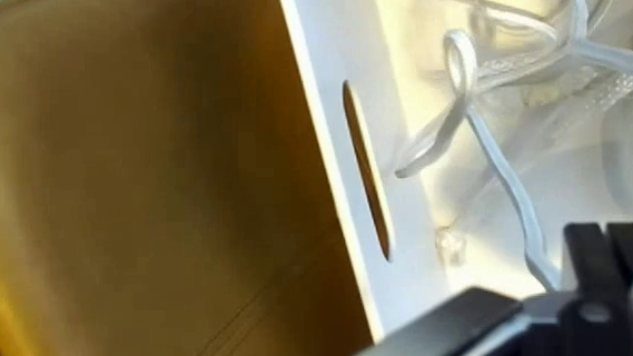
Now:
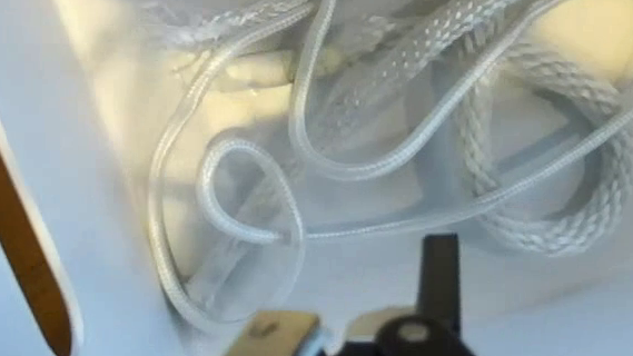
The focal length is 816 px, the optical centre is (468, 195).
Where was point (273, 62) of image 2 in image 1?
[515, 93]
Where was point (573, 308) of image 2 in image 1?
out of view
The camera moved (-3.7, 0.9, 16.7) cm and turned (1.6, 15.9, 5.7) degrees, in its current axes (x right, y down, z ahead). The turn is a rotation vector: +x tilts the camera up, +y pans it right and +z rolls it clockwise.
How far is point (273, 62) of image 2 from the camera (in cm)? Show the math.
Same point in image 1: (515, 93)
Lens distortion: small
Corrected for the turn = (515, 93) rotated by (-1.6, -15.9, -5.7) degrees = (277, 121)
Parallax in y = 121 − 62 = 59 px
Pixels from centre = 121 − 195 = -74 px
Depth = (focal length × move down − pixels from centre × move ahead) ÷ parallax = (816 × 0.9 − (-74) × 16.7) ÷ 59 = (734.4 − (-1235.8)) ÷ 59 = 1970.2 ÷ 59 = 33.4 cm
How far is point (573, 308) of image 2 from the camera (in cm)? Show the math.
Same point in image 1: out of view, so can't triangulate
Estimated depth ≈ 39.8 cm
